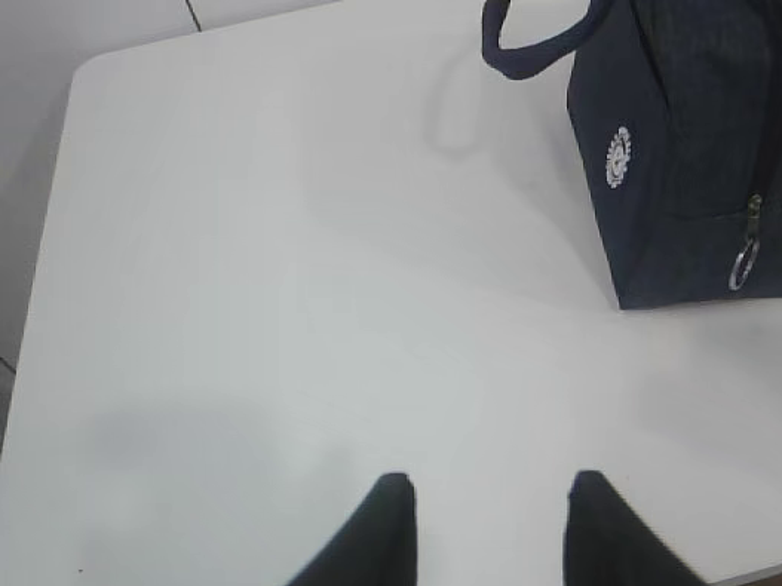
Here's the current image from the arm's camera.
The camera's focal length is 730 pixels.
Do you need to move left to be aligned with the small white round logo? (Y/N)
N
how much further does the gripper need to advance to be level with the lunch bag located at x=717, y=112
26.4 cm
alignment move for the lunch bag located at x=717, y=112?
11.0 cm right; 4.8 cm up
